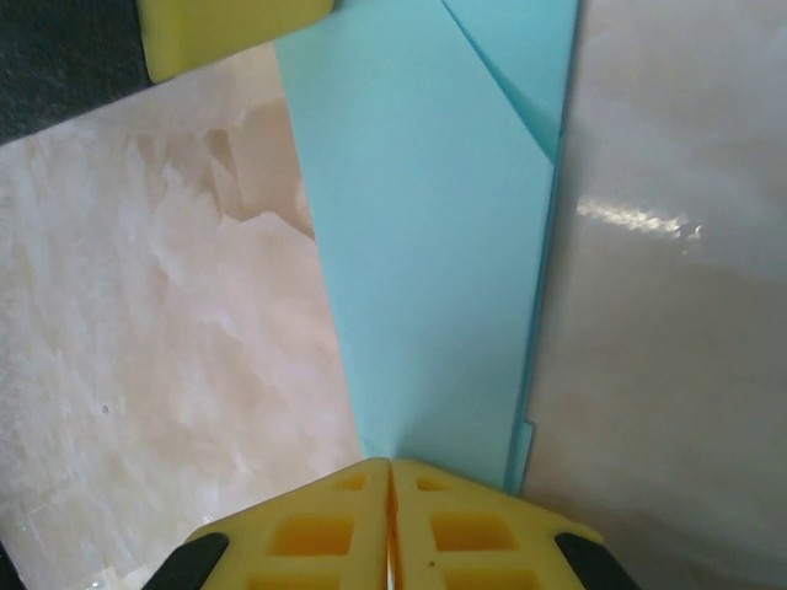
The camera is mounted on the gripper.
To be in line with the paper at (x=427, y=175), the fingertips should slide 0.5 centimetres to the right.
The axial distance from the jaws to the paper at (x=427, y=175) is 1.1 centimetres.
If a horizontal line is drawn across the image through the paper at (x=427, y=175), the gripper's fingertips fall below it.
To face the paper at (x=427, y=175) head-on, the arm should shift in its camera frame up.
